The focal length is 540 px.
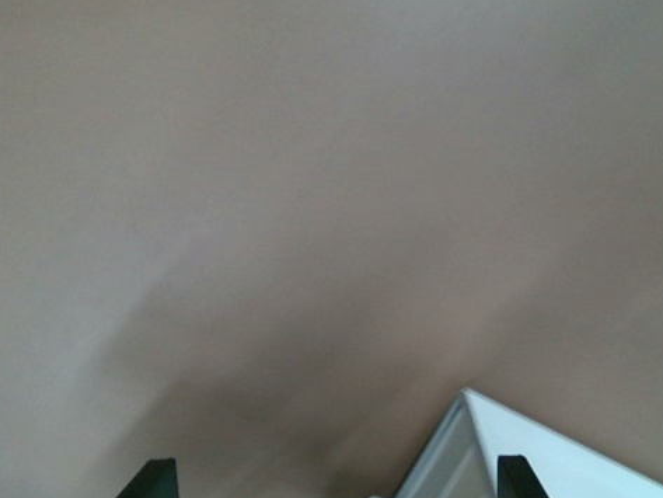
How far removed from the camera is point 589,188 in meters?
0.487

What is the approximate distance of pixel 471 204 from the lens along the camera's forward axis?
0.502 meters

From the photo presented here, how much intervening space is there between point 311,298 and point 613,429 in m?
0.347

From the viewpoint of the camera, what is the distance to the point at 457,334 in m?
0.534

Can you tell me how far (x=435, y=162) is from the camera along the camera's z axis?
1.625ft

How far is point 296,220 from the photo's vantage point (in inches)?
20.52

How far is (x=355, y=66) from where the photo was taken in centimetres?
48.2

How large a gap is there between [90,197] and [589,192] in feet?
1.542

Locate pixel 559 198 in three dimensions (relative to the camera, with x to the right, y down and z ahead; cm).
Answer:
(21.3, -4.7, 49.2)

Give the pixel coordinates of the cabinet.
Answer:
[552,477]

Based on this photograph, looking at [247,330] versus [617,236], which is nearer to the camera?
[617,236]

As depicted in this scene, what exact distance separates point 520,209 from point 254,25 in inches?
11.42

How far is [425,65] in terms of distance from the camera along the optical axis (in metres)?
0.475

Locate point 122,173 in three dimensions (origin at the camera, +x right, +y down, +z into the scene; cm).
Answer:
(-19.4, -7.1, 52.5)

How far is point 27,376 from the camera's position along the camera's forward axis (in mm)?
589

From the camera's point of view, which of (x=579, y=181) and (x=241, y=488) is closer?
(x=579, y=181)

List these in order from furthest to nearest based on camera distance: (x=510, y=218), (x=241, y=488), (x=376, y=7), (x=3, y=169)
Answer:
(x=241, y=488) > (x=3, y=169) > (x=510, y=218) > (x=376, y=7)

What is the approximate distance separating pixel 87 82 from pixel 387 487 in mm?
504
